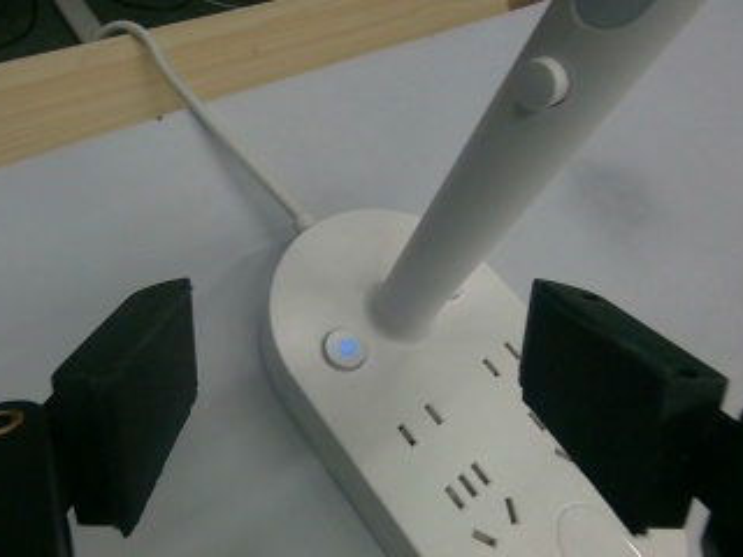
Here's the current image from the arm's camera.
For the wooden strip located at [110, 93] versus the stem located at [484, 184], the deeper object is the wooden strip.
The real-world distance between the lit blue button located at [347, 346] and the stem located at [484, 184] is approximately 8 cm.
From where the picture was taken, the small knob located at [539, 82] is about 9 cm away.
